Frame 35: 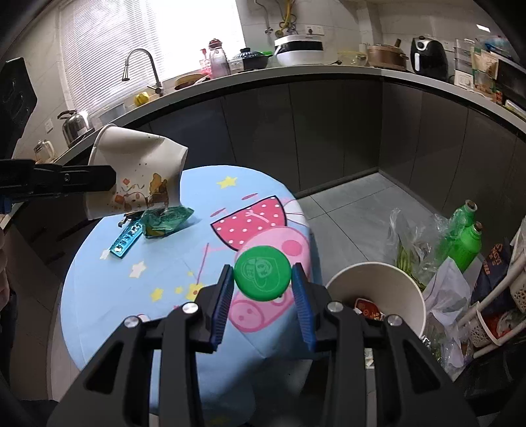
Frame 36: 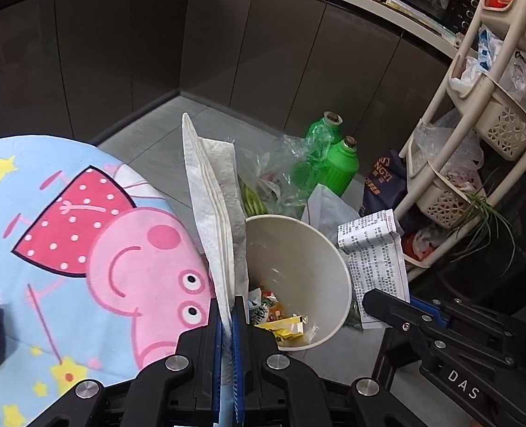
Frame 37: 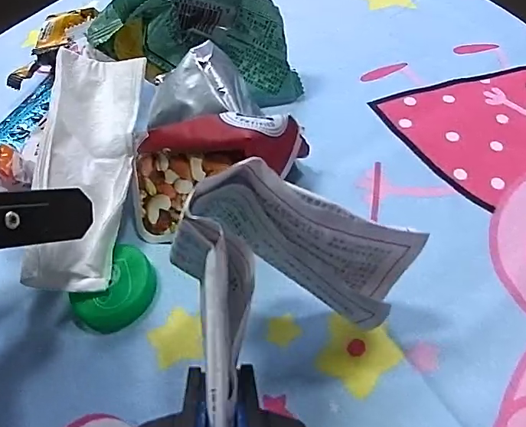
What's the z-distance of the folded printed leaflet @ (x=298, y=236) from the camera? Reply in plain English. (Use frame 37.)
I'd say 12.5 cm.
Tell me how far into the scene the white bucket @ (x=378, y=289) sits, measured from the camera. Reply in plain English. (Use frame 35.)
Its depth is about 36.1 cm.
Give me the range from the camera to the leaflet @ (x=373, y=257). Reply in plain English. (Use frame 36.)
Maybe 18.4 cm.
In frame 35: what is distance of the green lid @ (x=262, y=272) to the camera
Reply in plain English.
It's roughly 12.4 cm from the lens.
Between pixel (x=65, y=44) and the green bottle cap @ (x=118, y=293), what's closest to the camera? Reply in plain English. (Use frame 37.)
Looks like the green bottle cap @ (x=118, y=293).
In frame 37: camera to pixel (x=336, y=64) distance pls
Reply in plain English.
It's 26.5 cm away.
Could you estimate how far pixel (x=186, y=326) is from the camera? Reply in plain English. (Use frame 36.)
Estimated at 19.7 cm.
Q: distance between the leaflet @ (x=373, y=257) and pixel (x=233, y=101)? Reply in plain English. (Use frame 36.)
About 133.9 cm apart.
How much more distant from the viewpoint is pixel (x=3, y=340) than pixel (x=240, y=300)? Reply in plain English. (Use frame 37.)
Around 6.4 cm, I think.
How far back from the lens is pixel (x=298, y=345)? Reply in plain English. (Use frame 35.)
21.6 cm or so.
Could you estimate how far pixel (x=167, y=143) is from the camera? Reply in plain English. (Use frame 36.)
It's roughly 118.0 cm from the lens.
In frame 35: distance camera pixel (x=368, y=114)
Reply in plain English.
Around 104.8 cm.
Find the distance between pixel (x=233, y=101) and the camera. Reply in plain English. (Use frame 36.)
Somewhere near 136.4 cm.
